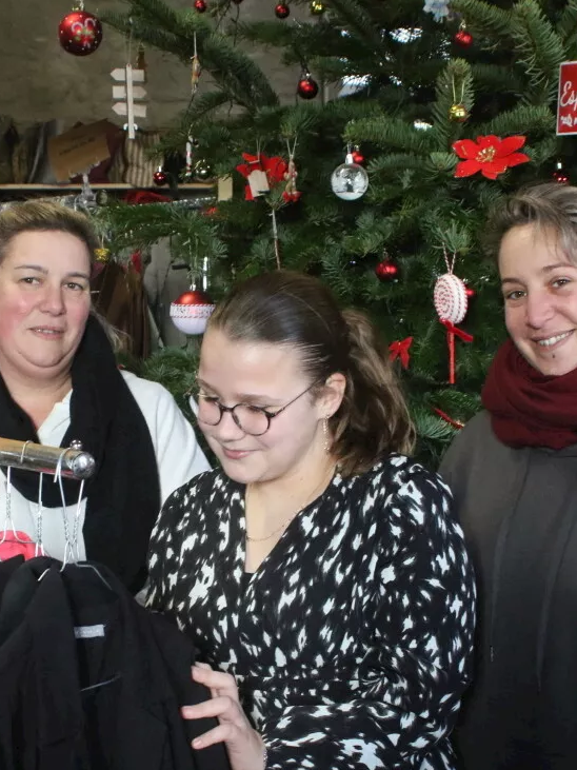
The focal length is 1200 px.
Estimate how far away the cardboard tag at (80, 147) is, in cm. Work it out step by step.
Edges: (50, 166), (121, 130)
Real size ≈ 25.0 cm
Size in the image = √((121 − 50)² + (166 − 130)²) = 80 px
Depth = focal length × real size / size in the image = 1200 × 25.0 / 80 = 375.0 cm
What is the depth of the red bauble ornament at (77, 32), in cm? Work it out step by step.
Edges: (80, 9), (80, 56)
Real size ≈ 12.0 cm
Size in the image = 56 − 9 = 47 px
Depth = focal length × real size / size in the image = 1200 × 12.0 / 47 = 306.4 cm
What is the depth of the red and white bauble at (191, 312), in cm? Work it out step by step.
Edges: (192, 289), (192, 336)
Real size ≈ 10.4 cm
Size in the image = 336 − 289 = 47 px
Depth = focal length × real size / size in the image = 1200 × 10.4 / 47 = 265.5 cm
